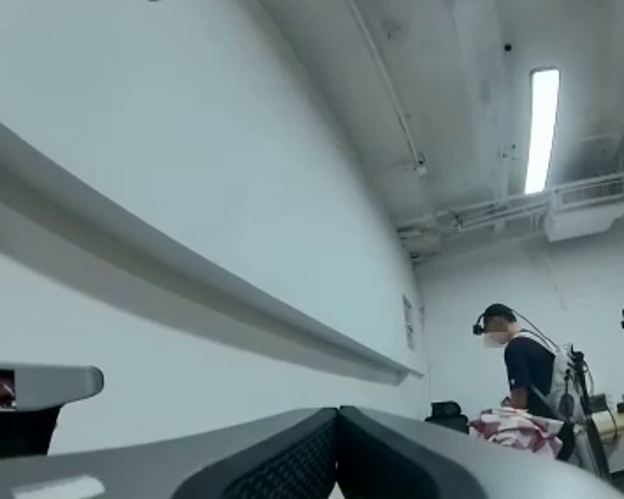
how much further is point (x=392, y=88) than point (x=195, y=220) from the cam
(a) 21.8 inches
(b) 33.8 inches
b

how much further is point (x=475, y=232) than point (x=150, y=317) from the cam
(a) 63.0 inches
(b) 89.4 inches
b

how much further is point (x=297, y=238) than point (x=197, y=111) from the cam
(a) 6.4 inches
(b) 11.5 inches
b

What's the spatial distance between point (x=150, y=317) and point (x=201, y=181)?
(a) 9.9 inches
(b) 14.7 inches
b

